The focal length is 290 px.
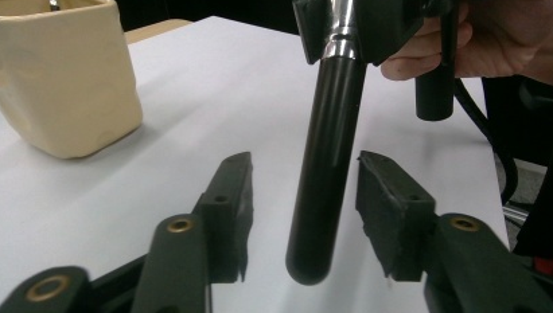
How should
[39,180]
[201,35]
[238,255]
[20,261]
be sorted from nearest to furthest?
1. [238,255]
2. [20,261]
3. [39,180]
4. [201,35]

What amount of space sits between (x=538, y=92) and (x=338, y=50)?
0.34 m

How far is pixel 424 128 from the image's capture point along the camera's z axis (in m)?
0.32

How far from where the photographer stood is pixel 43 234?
0.599 ft

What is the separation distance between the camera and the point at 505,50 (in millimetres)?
200

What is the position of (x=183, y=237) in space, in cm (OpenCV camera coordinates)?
(-2.1, 1.8, 6.5)

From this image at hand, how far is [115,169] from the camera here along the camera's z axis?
0.23 m

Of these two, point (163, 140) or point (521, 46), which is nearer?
point (521, 46)

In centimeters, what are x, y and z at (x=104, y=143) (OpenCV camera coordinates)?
(-14.3, -1.1, 24.1)

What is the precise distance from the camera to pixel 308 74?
0.41 metres

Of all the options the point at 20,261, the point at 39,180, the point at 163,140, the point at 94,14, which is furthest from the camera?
the point at 163,140

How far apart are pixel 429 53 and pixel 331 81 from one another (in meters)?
0.12

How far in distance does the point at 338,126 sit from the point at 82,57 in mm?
193

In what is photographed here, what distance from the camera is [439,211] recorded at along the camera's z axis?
227mm

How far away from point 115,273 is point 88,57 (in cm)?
19.2

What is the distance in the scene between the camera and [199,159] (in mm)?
251

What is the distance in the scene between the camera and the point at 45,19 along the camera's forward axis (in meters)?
0.17

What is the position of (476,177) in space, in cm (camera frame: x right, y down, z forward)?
(18.3, 2.0, 26.4)

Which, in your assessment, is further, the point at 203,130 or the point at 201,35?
the point at 201,35

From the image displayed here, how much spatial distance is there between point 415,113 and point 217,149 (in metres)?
0.24

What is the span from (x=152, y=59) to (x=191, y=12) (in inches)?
29.45

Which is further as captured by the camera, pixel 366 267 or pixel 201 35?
pixel 201 35

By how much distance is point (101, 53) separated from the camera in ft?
0.69
